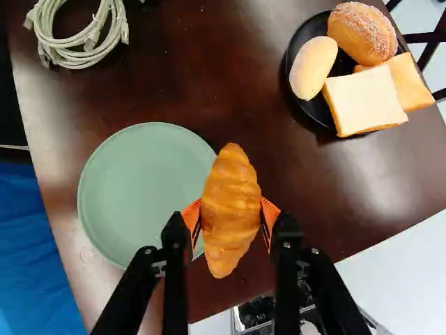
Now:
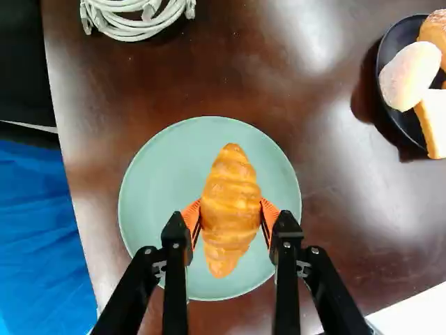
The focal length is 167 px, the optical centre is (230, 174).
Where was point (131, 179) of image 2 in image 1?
[87, 181]
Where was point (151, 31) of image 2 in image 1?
[95, 58]
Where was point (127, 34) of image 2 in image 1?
[76, 63]
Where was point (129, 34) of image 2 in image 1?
[78, 63]
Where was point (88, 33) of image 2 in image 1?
[47, 66]
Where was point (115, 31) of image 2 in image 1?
[67, 62]
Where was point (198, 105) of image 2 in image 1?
[140, 115]
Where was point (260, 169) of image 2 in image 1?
[194, 163]
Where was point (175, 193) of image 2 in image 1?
[125, 189]
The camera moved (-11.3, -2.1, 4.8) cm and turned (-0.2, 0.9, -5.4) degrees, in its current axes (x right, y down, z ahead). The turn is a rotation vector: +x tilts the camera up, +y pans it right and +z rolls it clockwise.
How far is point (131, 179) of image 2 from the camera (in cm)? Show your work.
Same point in image 1: (87, 181)
Lens distortion: small
With the camera's turn undone = (87, 181) rotated by (0.2, -0.9, 5.4) degrees = (82, 167)
Parallax in x = 82 - 131 = -49 px
Pixels from centre = 82 - 230 = -148 px
Depth = (focal length × move right - pixels from centre × move ahead) / parallax = (167 × (-11.3) - (-148) × 4.8) / (-49) = (-1887.1 - (-710.4)) / (-49) = -1176.7 / (-49) = 24.0 cm
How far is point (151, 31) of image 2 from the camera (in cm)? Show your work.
Same point in image 1: (95, 58)
Lens distortion: small
With the camera's turn undone = (95, 58) rotated by (0.2, -0.9, 5.4) degrees = (102, 43)
Parallax in x = 102 - 151 = -49 px
Pixels from centre = 102 - 230 = -128 px
Depth = (focal length × move right - pixels from centre × move ahead) / parallax = (167 × (-11.3) - (-128) × 4.8) / (-49) = (-1887.1 - (-614.4)) / (-49) = -1272.7 / (-49) = 26.0 cm
